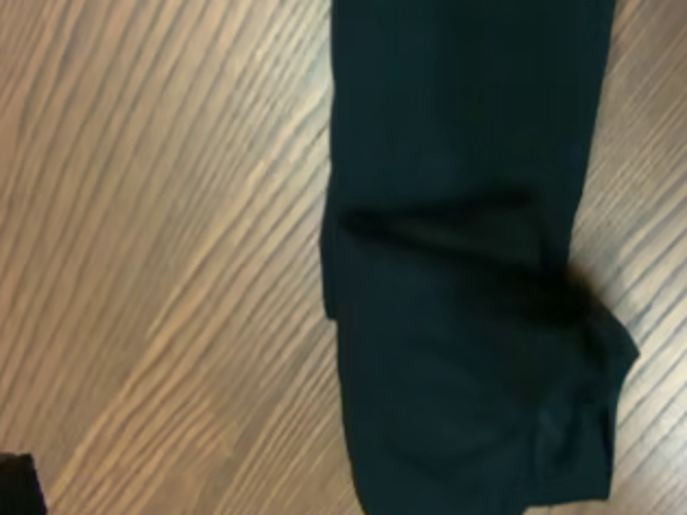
<question>Quick one: depth of pixel column 177, row 142? A rough figure will do.</question>
<answer>36 cm</answer>
<question>Can you measure pixel column 535, row 201 to pixel column 94, row 452? A rough figure will do.</question>
<answer>29 cm</answer>
<question>In the actual world, pixel column 607, row 304 is how far from pixel column 177, row 142? A rough figure will do.</question>
<answer>22 cm</answer>
<question>How far is pixel column 657, row 238 from pixel column 256, row 232? A rough figure will do.</question>
<answer>19 cm</answer>
